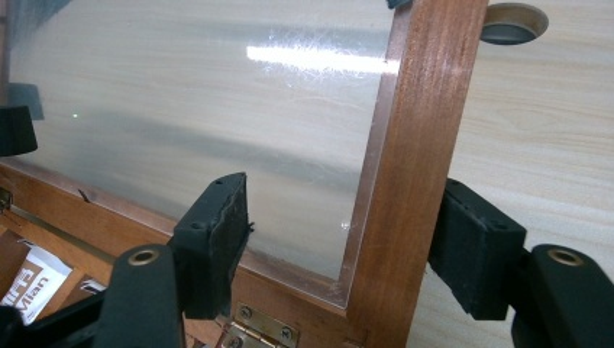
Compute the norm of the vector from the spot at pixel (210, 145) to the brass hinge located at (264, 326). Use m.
About 0.152 meters.
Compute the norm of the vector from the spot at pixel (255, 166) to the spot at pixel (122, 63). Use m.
About 0.220 meters.
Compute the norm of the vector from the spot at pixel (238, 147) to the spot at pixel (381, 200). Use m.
About 0.158 meters.
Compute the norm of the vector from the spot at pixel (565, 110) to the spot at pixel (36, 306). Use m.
About 0.291 meters.
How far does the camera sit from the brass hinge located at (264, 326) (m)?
About 0.104 meters.
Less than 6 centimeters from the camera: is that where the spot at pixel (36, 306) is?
Nope.
